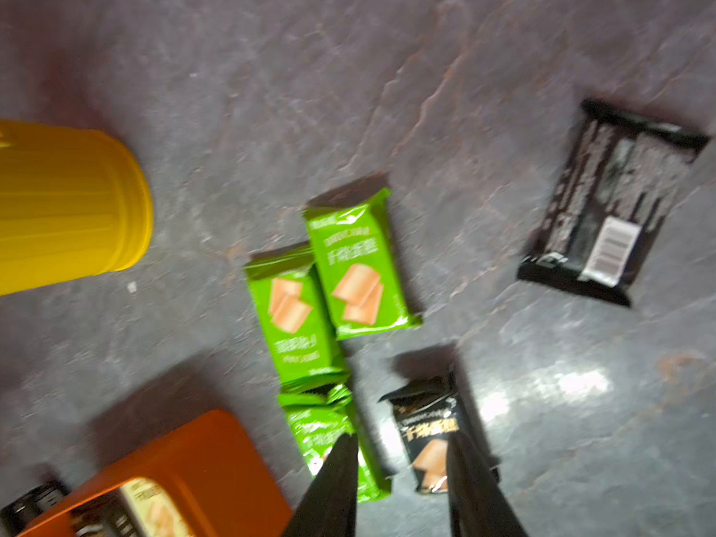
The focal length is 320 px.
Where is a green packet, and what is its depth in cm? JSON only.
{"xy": [351, 234], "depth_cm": 17.6}
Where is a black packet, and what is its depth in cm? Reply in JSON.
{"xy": [632, 154], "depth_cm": 13.9}
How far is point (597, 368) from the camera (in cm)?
17.2
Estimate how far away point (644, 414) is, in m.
0.17
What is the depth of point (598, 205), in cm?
14.5
